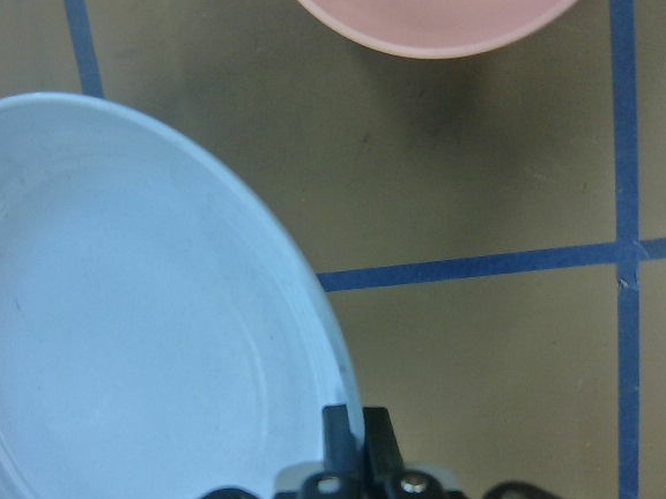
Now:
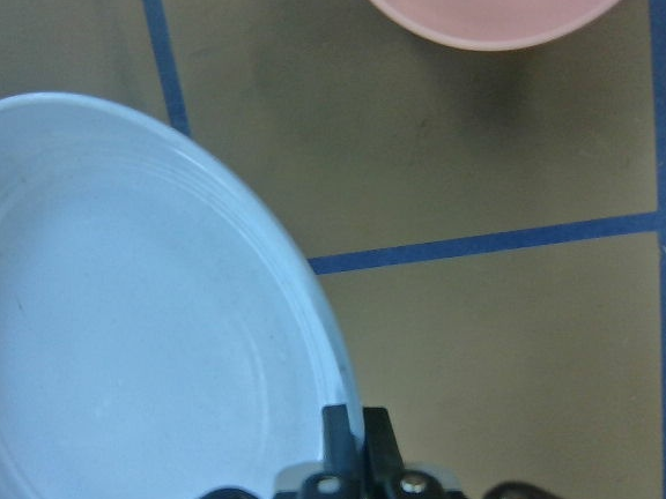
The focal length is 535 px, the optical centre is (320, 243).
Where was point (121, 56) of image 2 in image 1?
[39, 54]
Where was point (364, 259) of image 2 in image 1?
hidden
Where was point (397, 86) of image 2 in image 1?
[337, 96]
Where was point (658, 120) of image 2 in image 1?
[618, 143]
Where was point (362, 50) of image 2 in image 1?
[300, 56]
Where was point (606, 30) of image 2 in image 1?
[562, 44]
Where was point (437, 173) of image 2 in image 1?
[380, 193]
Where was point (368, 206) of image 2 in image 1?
[304, 226]
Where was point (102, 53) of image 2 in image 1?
[18, 51]
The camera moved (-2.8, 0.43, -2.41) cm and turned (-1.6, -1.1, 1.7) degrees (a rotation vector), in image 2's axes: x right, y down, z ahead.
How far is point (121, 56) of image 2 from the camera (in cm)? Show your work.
Same point in image 1: (39, 54)
Lens distortion: small
Corrected for the turn = (39, 54) rotated by (1.6, 1.1, -1.7) degrees = (44, 47)
Shift in x = 44 - 121 = -77 px
Pixels from centre = 44 - 320 = -276 px
Depth = (focal length * move right - pixels from centre * move ahead) / shift = (535 * (-2.8) - (-276) * (-2.41)) / (-77) = (-1498 - 665.16) / (-77) = -2163.16 / (-77) = 28.1 cm
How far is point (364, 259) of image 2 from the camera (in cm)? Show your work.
Same point in image 1: hidden, so can't triangulate
Depth by eye: about 28.8 cm
